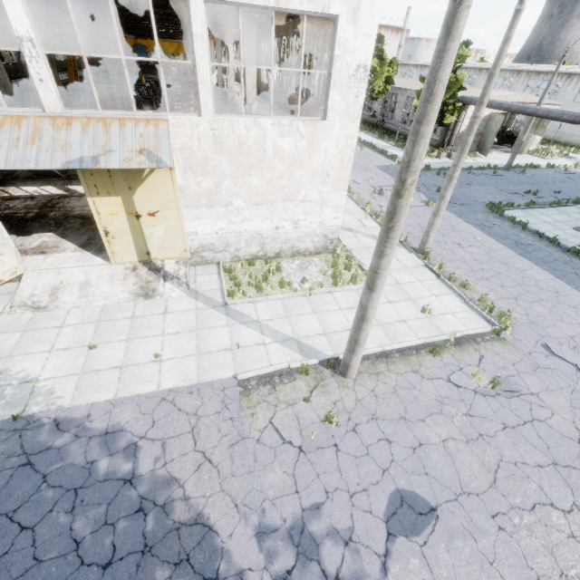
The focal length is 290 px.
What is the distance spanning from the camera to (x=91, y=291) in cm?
1016

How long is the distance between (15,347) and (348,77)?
12911mm

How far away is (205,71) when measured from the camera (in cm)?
826

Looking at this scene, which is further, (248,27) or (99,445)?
(248,27)

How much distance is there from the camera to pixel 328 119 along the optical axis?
9.90 metres

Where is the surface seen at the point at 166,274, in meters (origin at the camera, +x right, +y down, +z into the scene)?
(-4.72, -0.60, 11.05)

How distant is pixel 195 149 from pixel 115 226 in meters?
3.93

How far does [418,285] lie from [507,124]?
40.8 m

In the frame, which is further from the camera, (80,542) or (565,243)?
(565,243)

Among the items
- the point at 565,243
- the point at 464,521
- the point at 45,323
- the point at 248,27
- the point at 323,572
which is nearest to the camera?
the point at 323,572

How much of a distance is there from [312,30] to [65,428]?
16.9 m

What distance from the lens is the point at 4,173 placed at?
17688mm

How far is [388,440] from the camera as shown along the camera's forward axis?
6891 mm

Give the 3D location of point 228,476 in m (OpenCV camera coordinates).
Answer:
(-1.29, 3.92, 6.10)

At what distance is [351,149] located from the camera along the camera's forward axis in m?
10.8

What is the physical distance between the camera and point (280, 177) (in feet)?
35.1

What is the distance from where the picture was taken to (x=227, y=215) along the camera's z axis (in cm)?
1104

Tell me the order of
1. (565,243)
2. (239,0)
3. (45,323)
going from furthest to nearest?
(565,243) > (45,323) > (239,0)

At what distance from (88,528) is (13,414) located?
333 centimetres

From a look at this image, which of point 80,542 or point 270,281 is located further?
point 270,281

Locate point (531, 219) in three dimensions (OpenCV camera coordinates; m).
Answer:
(15.25, -4.44, 18.31)

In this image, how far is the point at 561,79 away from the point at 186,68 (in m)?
67.0

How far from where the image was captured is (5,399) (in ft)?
23.3
